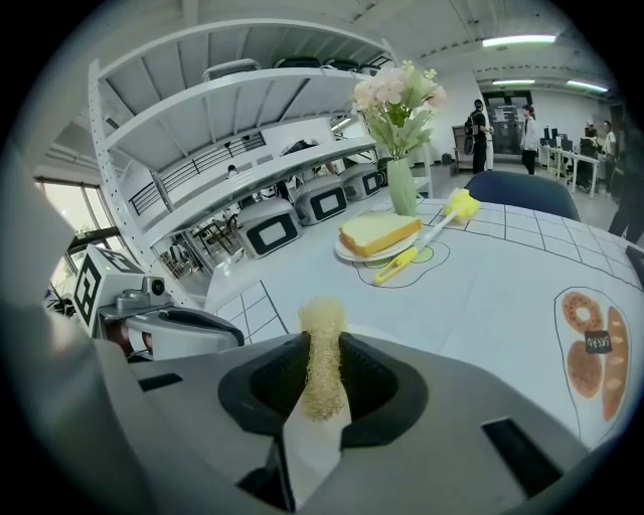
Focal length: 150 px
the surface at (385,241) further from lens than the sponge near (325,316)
Yes
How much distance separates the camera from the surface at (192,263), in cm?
288.4
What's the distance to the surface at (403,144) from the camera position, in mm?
216
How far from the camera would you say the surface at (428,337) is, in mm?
112
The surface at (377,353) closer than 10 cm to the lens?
Yes
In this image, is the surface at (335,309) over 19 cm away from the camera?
No
